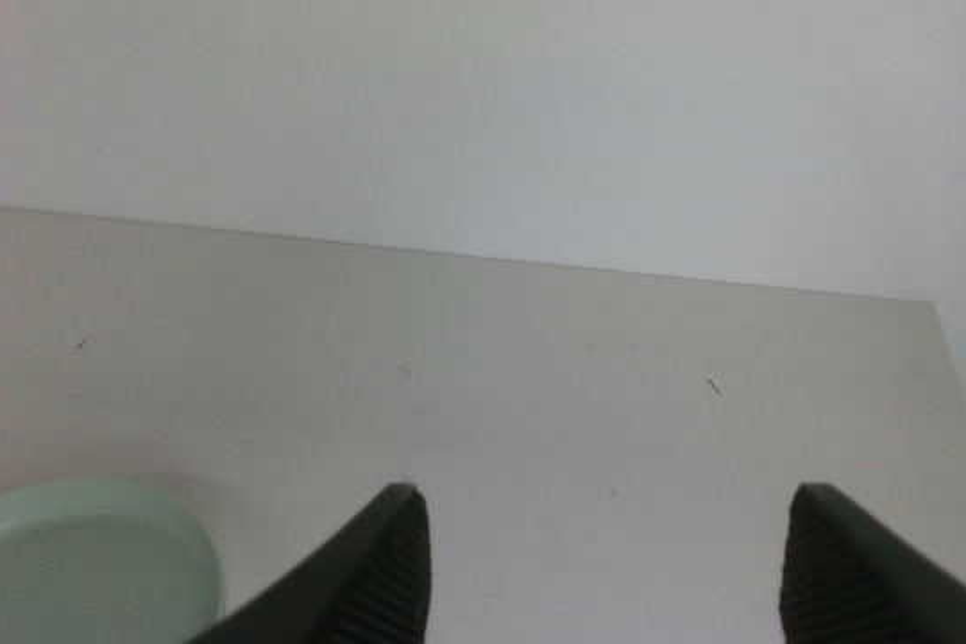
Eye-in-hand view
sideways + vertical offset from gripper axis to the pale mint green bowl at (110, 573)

Left: 25.0 centimeters, then down: 20.2 centimeters.

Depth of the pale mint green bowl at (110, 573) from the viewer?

~43.3 centimeters.

